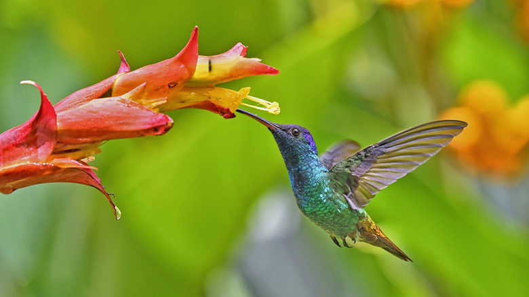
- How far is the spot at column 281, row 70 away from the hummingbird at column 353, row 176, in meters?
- roughly 0.147 meters
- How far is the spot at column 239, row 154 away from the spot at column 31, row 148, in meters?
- roughly 0.238 meters
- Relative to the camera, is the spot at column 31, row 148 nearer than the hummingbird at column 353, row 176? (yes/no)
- yes
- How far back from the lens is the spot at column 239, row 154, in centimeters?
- roughly 58.0 centimeters
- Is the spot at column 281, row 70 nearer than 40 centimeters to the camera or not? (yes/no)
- no
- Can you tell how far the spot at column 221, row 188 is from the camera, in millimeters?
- roughly 589 millimeters
